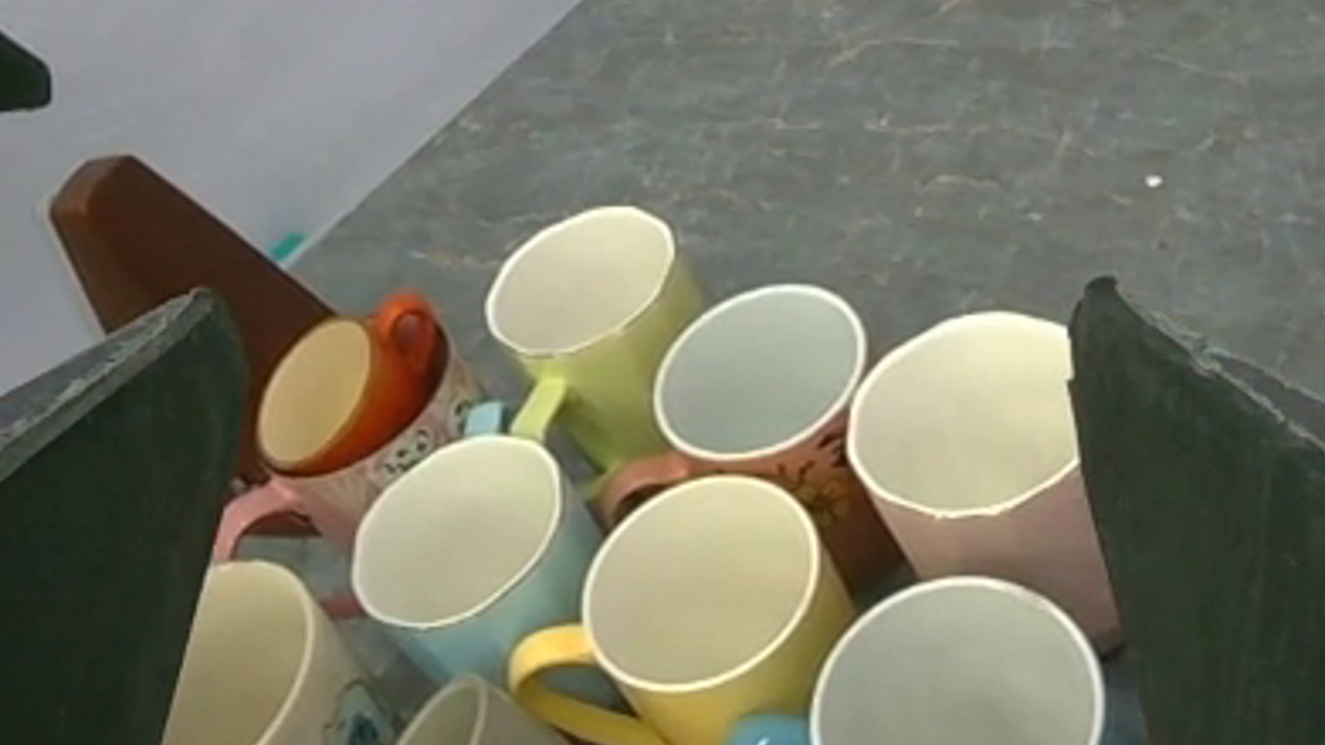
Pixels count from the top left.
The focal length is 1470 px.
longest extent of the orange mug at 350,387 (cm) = 8.7
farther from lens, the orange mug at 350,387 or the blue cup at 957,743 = orange mug
